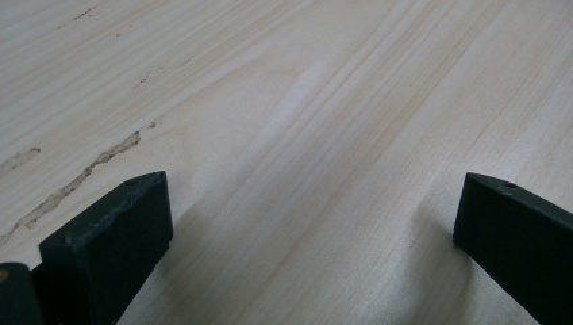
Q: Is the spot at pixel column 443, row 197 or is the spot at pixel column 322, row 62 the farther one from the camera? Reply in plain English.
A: Looking at the spot at pixel column 443, row 197 and the spot at pixel column 322, row 62, the one further back is the spot at pixel column 322, row 62.
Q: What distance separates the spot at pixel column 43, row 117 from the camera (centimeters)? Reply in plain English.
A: Measured from the camera, the spot at pixel column 43, row 117 is 12.4 cm away.
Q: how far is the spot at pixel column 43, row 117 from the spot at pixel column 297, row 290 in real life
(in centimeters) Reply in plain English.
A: The spot at pixel column 43, row 117 lies at a distance from the spot at pixel column 297, row 290 of about 12.6 cm.
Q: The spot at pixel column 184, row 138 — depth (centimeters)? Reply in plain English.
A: Along the camera's viewing axis, the spot at pixel column 184, row 138 is 11.9 cm out.
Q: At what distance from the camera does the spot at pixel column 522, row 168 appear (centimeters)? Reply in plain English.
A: In camera coordinates, the spot at pixel column 522, row 168 has a depth of 11.3 cm.
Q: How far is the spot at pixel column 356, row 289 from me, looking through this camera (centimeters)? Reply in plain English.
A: Relative to the camera, the spot at pixel column 356, row 289 sits at a depth of 9.5 cm.
